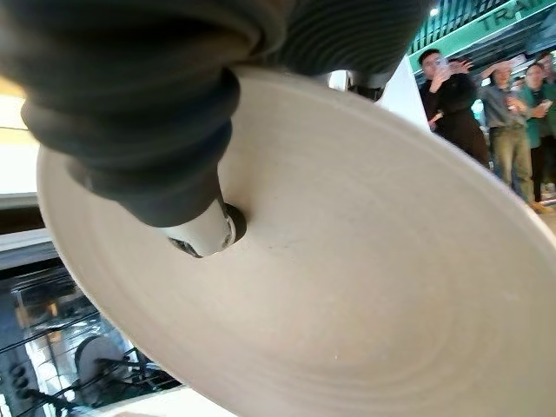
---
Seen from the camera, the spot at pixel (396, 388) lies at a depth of 12.5 cm.
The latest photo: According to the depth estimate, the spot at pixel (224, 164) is 10.3 cm from the camera.
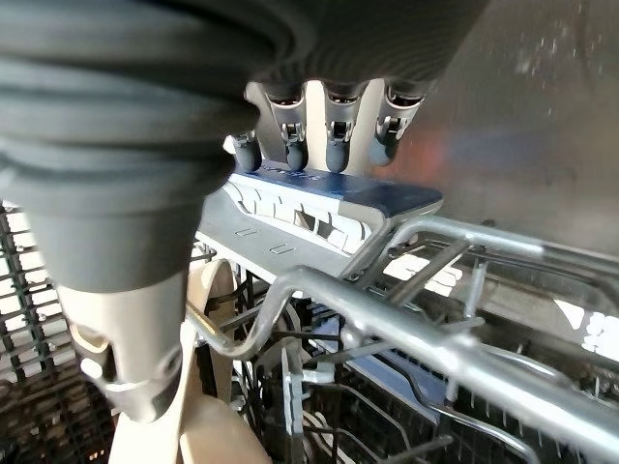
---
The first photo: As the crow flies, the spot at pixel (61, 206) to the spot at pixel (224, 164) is 6.4 cm.
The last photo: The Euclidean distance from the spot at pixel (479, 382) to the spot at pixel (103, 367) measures 8.7 cm.
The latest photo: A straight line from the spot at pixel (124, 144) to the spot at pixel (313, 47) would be 4.1 cm long.
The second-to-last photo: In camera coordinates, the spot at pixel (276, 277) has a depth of 13.9 cm.
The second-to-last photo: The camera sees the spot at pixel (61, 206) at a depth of 10.4 cm.
